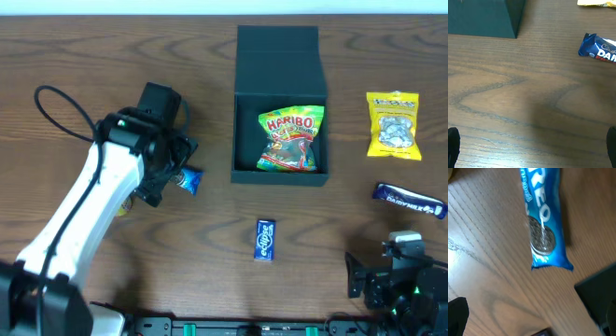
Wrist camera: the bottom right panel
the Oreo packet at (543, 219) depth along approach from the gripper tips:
7.6 cm.
